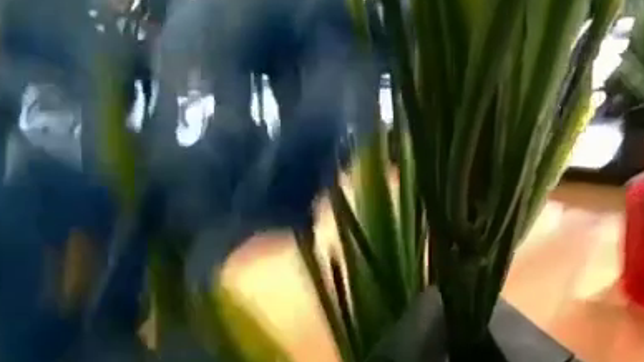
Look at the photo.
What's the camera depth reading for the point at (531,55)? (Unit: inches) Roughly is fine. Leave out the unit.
3
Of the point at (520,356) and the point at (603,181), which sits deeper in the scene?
point at (603,181)
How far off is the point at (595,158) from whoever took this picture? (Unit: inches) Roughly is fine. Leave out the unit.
21
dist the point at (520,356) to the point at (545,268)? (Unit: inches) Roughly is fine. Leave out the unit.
17
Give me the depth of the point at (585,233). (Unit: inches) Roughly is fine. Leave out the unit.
19
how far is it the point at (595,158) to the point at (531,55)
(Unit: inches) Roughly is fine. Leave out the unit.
21
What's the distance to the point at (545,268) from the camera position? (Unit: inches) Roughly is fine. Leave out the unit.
18
